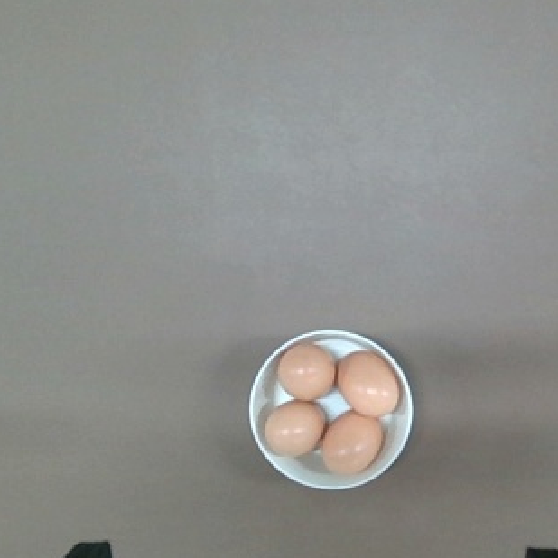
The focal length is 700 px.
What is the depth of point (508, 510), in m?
0.565
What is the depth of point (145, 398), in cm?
55.8
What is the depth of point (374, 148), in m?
0.537
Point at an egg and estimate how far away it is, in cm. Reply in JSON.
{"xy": [353, 441], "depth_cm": 51.1}
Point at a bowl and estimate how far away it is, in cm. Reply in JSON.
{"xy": [268, 394], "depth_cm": 53.0}
